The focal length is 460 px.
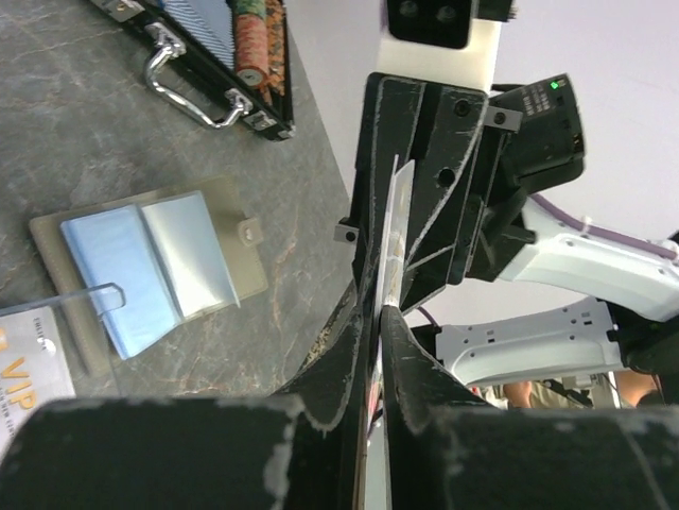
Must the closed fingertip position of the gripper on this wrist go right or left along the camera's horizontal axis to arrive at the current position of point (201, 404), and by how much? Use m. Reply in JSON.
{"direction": "left", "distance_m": 0.022}

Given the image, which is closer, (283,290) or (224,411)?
(224,411)

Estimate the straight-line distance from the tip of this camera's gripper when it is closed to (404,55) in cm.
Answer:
13.7

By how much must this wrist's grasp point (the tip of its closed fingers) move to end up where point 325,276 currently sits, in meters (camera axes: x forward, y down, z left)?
(0.498, 0.011, 0.030)

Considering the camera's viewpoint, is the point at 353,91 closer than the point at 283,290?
No

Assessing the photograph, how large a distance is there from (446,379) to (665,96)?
2.454 feet

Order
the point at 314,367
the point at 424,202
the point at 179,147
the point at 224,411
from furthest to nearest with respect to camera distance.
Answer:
the point at 179,147
the point at 424,202
the point at 314,367
the point at 224,411

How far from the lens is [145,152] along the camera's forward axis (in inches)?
15.26

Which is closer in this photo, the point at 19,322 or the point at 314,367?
the point at 314,367

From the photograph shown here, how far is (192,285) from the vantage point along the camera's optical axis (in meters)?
0.368

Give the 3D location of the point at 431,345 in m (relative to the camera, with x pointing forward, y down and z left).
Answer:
(0.546, 0.109, -0.111)

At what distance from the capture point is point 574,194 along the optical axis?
704 mm

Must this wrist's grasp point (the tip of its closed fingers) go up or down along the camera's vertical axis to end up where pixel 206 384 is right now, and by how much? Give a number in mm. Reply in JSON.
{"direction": "down", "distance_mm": 89}

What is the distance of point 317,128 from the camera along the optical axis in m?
0.727

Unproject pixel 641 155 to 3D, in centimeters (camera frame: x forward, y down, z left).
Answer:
(66.0, -15.2, -46.1)

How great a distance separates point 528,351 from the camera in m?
0.483

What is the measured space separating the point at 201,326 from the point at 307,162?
33.6 centimetres

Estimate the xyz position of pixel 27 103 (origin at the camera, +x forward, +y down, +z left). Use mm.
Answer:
(305, -95, 194)

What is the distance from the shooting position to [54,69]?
0.327 meters

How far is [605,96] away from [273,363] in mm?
599

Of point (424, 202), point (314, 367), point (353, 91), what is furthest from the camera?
point (353, 91)

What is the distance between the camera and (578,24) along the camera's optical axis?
0.621 m

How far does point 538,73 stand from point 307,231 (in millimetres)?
415

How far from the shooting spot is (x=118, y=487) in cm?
3.1

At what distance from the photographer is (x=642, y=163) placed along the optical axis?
66.3cm

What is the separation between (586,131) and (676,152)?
138 mm

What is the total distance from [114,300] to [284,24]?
439 millimetres
